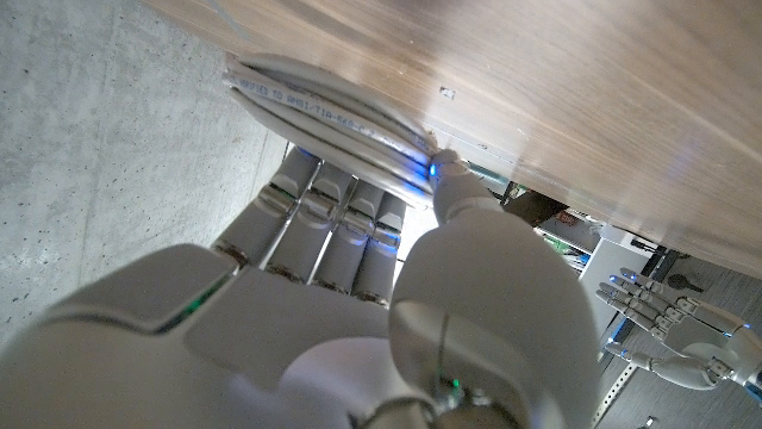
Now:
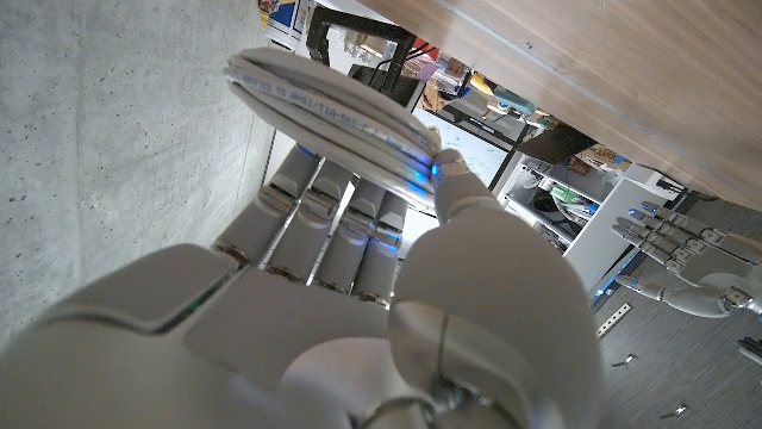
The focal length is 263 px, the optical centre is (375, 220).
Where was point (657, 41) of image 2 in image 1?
[577, 161]
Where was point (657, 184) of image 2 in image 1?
[631, 244]
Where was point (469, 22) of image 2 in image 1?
[433, 128]
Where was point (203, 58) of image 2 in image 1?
[207, 146]
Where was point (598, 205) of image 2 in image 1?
[588, 256]
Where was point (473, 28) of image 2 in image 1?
[437, 131]
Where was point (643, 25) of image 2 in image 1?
[562, 152]
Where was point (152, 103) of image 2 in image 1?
[157, 191]
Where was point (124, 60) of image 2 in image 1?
[135, 160]
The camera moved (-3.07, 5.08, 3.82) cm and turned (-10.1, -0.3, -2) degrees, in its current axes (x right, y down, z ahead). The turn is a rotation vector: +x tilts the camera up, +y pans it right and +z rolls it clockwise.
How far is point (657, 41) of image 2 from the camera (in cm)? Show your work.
Same point in image 1: (577, 161)
Lens distortion: small, but non-square pixels can throw off triangulation
Estimated depth ≈ 25.6 cm
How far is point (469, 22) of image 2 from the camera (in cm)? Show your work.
Same point in image 1: (433, 128)
Lens distortion: small, but non-square pixels can throw off triangulation
Estimated depth ≈ 41.6 cm
